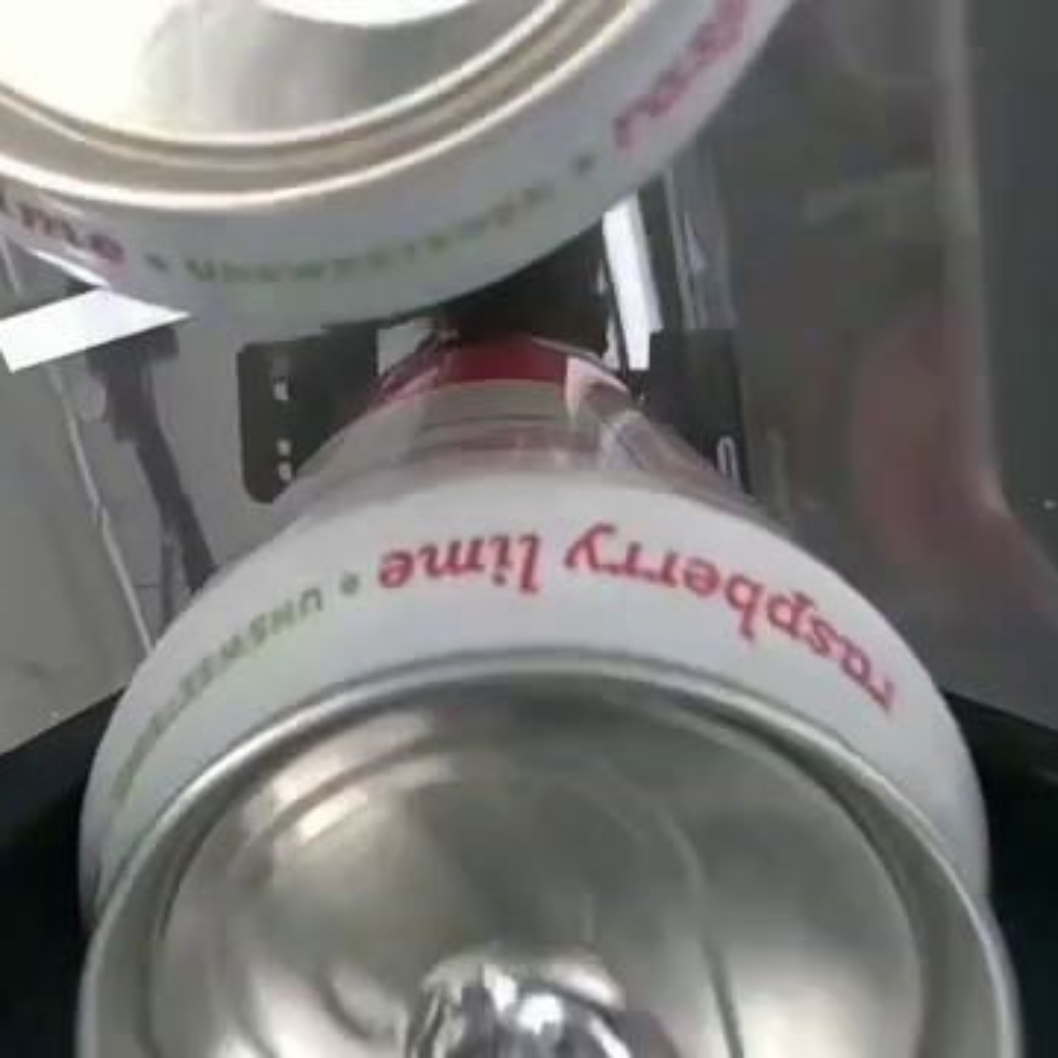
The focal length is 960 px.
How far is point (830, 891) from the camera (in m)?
0.060
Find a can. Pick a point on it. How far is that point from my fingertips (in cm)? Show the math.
Where the fingertips would meet: pixel (510, 698), depth ≈ 10.9 cm
Can: pixel (536, 780), depth ≈ 6.0 cm
Ahead = object depth − fingertip depth = 6.0 − 10.9 = -4.9 cm
Right of the fingertips ≈ -0.3 cm
Down from the fingertips ≈ -0.3 cm
Total distance = √(ahead² + right² + down²) = √((-4.9)² + (-0.3)² + (-0.3)²) = 4.9 cm
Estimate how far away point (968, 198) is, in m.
0.156
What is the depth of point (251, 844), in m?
0.063
